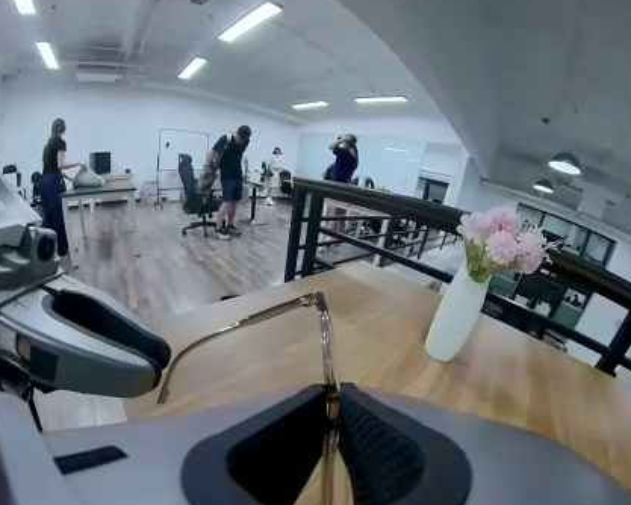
Let me check the distance from the point at (483,129) to the point at (307,259). (Unit: meters)

3.91 m

Tell me the distance from the viewpoint to the point at (262,82). (Unit: meters)

4.46 m

So which is further, the point at (403,419) or the point at (483,129)?

the point at (483,129)

The point at (368,133) — depth? (Unit: meters)

5.00 m

Give the depth of the point at (307,259) relative to the camera. (Unit: meters)

1.28 m

What's the distance from my viewpoint to the point at (320,151)? (Unit: meters)

5.31 m

